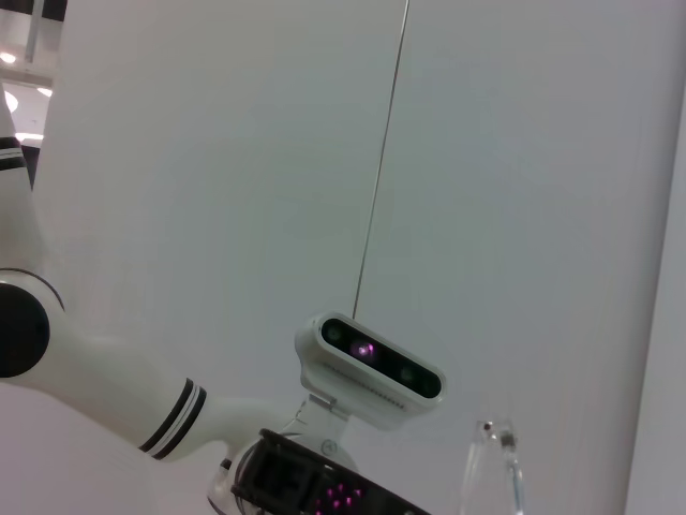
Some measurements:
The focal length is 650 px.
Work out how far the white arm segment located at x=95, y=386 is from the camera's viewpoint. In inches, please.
15.9 in

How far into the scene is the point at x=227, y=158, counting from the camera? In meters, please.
0.778 m

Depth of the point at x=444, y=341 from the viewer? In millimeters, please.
791 mm

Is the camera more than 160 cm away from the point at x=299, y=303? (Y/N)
N

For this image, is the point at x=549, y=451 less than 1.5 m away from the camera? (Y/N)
Y

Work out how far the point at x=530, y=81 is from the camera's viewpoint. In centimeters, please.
81.3 cm

